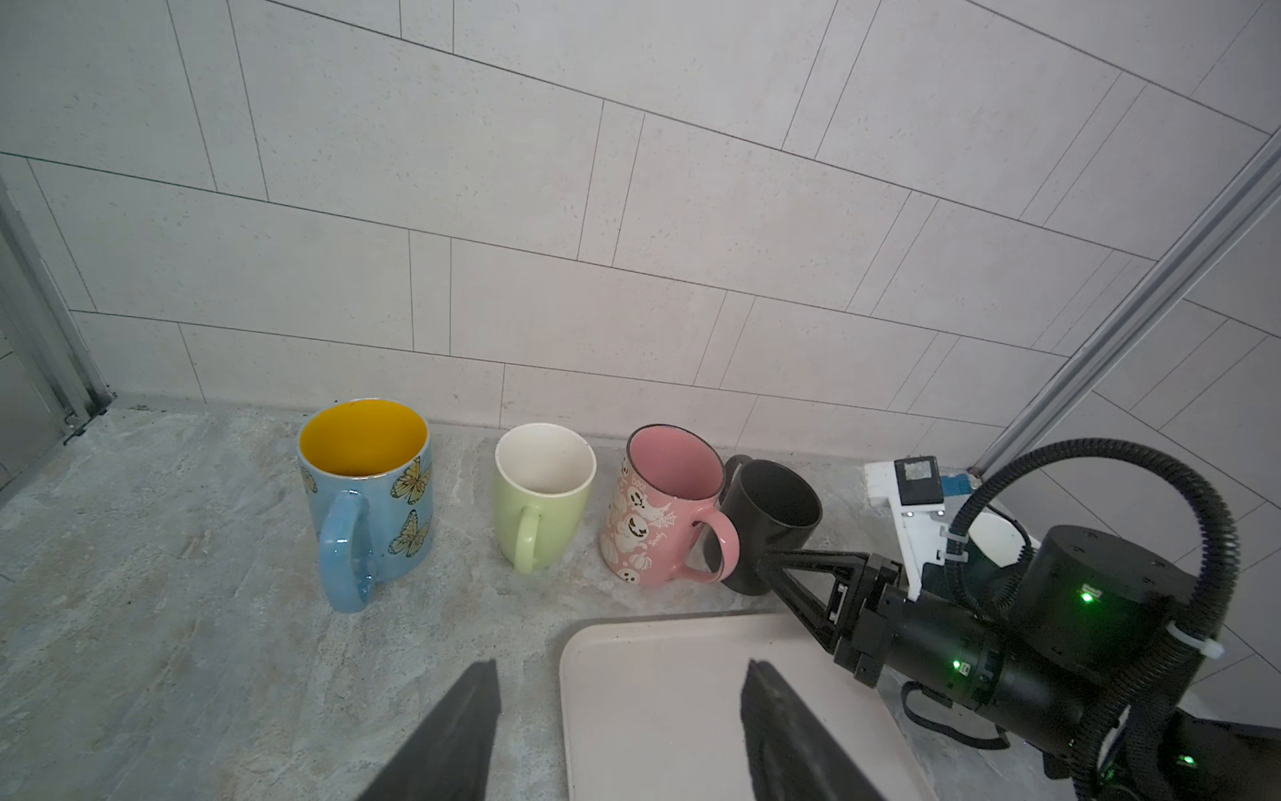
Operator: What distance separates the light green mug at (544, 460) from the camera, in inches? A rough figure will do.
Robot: 16
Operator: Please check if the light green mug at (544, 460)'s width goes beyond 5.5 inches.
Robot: No
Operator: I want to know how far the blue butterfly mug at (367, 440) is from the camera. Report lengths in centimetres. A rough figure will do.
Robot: 36
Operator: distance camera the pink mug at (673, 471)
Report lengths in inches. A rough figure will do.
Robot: 17
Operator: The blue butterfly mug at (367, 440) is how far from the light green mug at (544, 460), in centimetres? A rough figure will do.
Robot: 14
